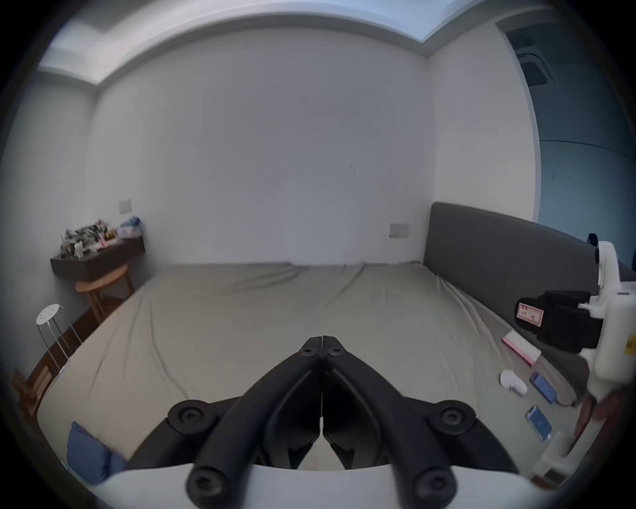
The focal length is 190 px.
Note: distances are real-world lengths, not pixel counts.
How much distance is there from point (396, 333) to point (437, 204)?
102.7 centimetres

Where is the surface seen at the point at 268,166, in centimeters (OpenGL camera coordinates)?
(-31.2, 56.1, -107.8)

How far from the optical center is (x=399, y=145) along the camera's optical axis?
1119 millimetres

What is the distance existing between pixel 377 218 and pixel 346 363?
51.19 inches

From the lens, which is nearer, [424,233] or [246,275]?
[246,275]

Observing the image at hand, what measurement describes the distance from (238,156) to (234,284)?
31.18 inches

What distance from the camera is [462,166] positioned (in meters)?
0.929

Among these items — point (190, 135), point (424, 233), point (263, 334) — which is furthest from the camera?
point (424, 233)

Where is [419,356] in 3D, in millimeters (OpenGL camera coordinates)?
(349, -349, -528)

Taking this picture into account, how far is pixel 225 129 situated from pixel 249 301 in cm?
108.0

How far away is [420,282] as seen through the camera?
42.62 inches

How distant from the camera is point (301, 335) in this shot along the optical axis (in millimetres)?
649

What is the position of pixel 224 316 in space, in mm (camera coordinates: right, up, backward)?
(-399, -259, -712)

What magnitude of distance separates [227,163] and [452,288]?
5.390 feet

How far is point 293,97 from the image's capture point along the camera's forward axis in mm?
942

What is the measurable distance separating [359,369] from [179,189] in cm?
145.9

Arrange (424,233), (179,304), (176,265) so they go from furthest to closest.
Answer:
(424,233), (176,265), (179,304)

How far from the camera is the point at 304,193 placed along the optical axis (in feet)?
3.818

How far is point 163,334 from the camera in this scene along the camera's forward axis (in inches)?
20.95

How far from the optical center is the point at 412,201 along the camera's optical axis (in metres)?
1.260

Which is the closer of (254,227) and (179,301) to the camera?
(179,301)

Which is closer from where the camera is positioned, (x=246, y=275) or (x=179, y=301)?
(x=179, y=301)

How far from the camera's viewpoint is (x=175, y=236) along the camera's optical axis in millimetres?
1121
